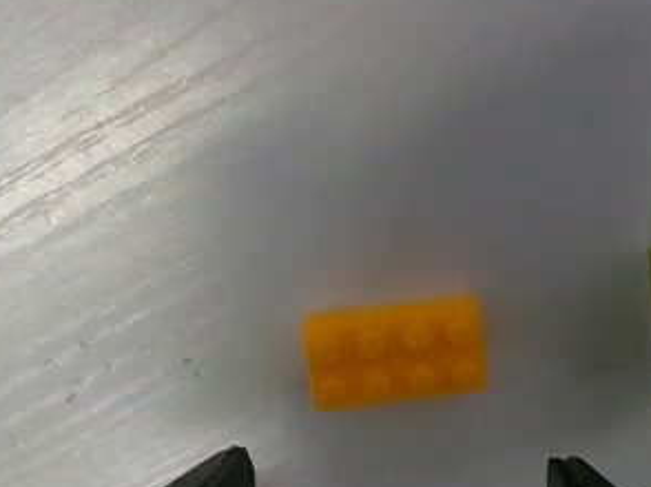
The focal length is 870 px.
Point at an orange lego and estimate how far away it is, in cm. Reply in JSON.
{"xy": [373, 357], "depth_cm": 15.3}
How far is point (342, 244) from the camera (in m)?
0.155
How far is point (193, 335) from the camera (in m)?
0.159
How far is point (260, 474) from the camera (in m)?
0.170
